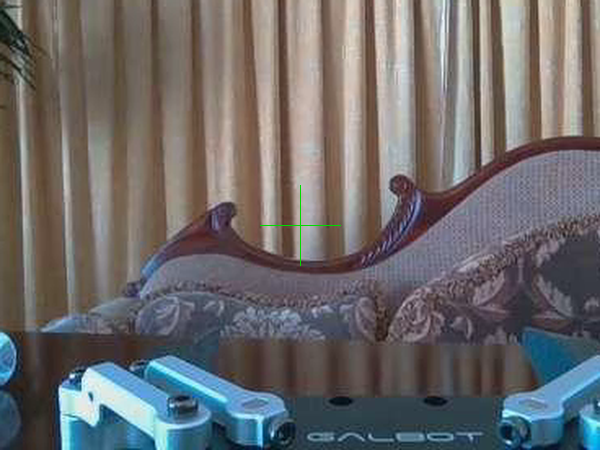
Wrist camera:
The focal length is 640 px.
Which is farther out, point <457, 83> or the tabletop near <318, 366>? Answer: Point <457, 83>
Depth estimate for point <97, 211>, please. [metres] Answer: 2.75 metres
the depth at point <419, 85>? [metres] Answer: 2.40 metres
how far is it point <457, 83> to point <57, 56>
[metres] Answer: 1.65 metres
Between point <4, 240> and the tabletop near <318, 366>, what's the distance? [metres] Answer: 2.49 metres
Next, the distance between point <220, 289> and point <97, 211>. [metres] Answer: 1.11 metres
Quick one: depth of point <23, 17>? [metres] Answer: 2.70 metres
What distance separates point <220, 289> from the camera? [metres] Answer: 1.87 metres
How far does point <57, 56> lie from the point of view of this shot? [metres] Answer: 2.70 metres
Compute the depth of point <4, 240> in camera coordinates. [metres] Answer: 2.82 metres
